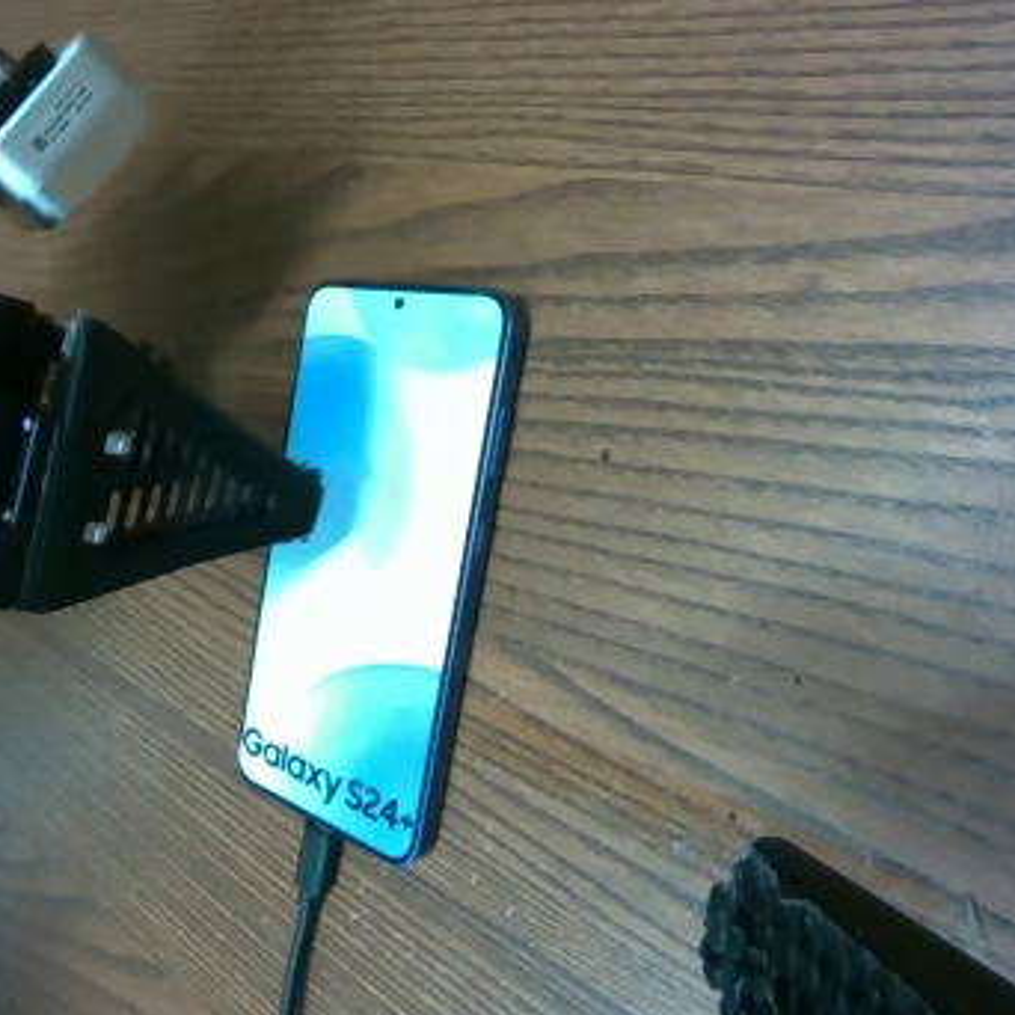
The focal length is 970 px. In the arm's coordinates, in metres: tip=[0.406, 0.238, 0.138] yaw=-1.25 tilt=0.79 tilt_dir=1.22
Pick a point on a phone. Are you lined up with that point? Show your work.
Phone: at (408, 345)
Where the gripper would land if it went straight down: (787, 709)
Gap right in the picture ≈ -0.097 m
Gap up in the picture ≈ 0.091 m
Picture right, in the arm's axes = (cos(yaw), sin(yaw)) = (cos(-1.25), sin(-1.25)) = (0.315, -0.949)
Picture up, in the arm's axes = (-sin(yaw), cos(yaw)) = (0.949, 0.315)
Move = gap right * picture right + gap up * picture up = -0.097 * (0.315, -0.949) + 0.091 * (0.949, 0.315) = (0.056, 0.121) m
Target = tip + move = (0.406, 0.238) + (0.056, 0.121) = (0.462, 0.359) m
Distance to move = sqrt(0.056^2 + 0.121^2) = 0.133 m
Lined up (within 0.02 m)? 0.133 >= 0.02, so no
